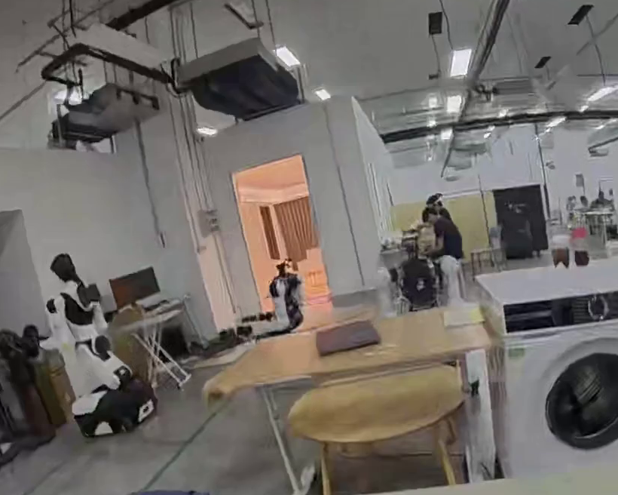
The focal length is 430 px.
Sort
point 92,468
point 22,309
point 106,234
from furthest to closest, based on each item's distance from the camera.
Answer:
point 106,234 → point 22,309 → point 92,468

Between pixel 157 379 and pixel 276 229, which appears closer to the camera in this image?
pixel 157 379

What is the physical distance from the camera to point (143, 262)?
585.8cm

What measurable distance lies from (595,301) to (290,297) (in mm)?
2646

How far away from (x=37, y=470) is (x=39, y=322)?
5.829 ft

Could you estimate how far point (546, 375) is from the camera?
1095mm

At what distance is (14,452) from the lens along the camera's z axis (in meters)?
3.347

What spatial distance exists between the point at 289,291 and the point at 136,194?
368.3 centimetres

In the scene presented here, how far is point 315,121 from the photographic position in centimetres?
618.8

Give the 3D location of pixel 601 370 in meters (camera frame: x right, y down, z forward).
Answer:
(0.900, 0.335, 1.074)

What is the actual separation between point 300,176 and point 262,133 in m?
0.862

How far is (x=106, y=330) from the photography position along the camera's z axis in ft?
11.561

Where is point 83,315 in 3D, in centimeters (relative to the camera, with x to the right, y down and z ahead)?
(-188.0, 43.7, 327.8)

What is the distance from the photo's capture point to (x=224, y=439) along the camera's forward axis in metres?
2.649

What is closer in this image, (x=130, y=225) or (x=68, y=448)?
(x=68, y=448)

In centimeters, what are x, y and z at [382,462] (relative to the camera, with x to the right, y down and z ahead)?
(33.1, 99.9, 180.2)

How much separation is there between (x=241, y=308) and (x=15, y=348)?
11.447 feet

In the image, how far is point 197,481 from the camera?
215.2 cm

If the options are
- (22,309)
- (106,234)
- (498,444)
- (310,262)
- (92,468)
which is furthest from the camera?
(310,262)

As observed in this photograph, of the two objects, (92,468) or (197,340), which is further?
(197,340)

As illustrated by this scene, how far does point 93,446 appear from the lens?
313.2 centimetres

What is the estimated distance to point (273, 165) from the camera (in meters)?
6.513

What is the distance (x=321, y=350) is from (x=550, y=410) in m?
0.789
